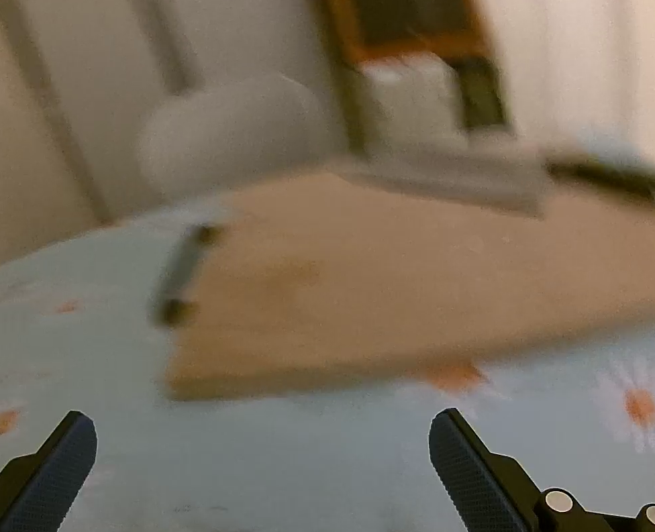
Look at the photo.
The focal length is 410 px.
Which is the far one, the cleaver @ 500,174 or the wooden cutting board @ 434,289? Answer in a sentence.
Of the cleaver @ 500,174 and the wooden cutting board @ 434,289, the more remote from the camera is the cleaver.
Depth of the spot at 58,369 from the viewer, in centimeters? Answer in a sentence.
The spot at 58,369 has a depth from the camera of 26.7 cm.
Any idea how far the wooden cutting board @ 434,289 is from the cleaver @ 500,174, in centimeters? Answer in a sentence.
The straight-line distance between the wooden cutting board @ 434,289 and the cleaver @ 500,174 is 15.2 cm.
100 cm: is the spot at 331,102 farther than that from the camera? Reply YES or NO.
YES
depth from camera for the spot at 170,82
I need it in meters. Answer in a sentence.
The distance between the lens and the spot at 170,82 is 1.256 m.
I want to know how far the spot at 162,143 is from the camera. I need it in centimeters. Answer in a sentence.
The z-distance from the camera to the spot at 162,143 is 83.2 cm.
